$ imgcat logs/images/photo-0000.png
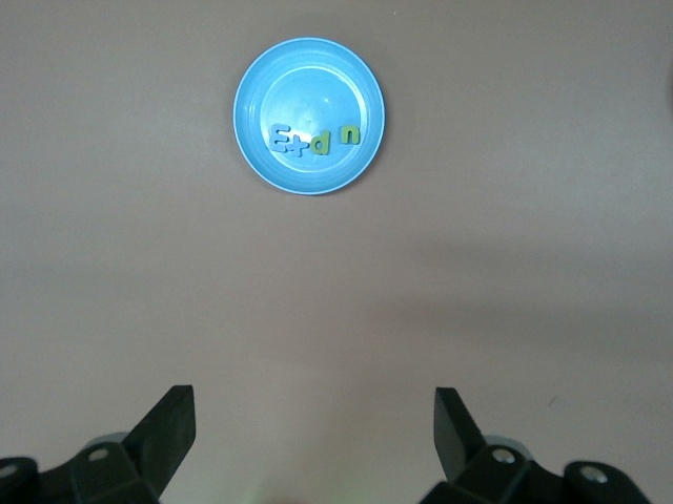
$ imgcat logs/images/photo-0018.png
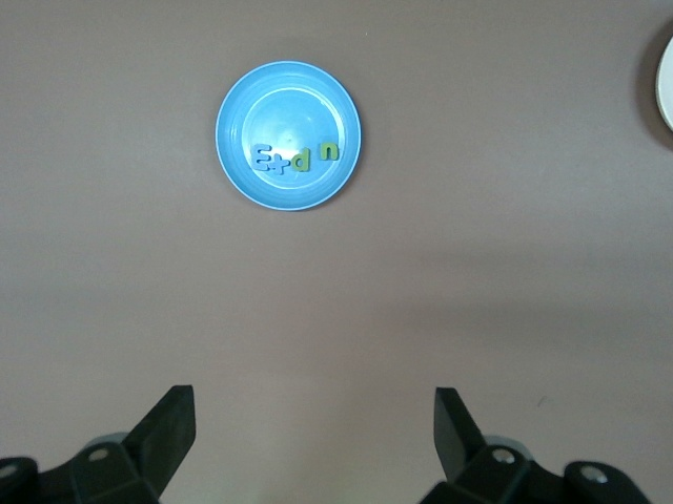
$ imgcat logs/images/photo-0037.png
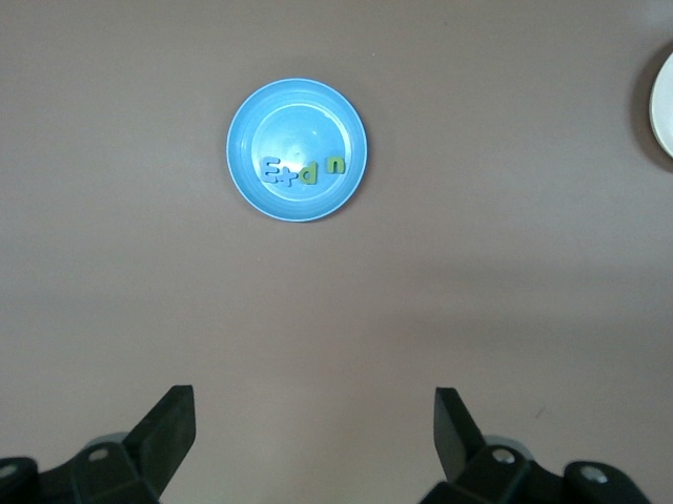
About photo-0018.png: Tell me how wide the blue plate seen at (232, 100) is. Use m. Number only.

0.201

